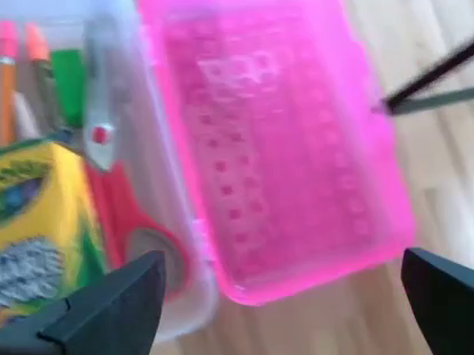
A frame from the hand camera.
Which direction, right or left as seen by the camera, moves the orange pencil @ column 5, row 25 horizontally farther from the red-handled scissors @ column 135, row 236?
Left
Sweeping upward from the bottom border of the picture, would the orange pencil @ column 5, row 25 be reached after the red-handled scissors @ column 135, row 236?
Yes
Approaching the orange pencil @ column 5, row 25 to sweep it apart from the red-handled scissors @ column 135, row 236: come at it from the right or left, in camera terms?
Right
